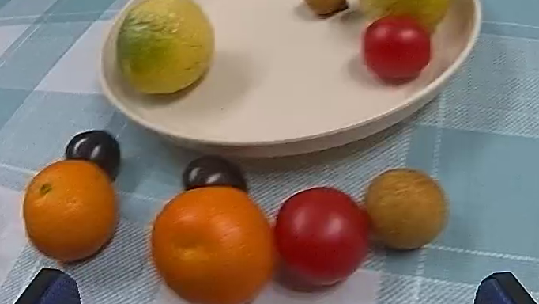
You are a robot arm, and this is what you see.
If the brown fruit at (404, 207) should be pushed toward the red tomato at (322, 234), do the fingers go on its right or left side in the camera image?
Right
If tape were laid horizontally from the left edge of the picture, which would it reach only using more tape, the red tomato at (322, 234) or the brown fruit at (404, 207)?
The brown fruit
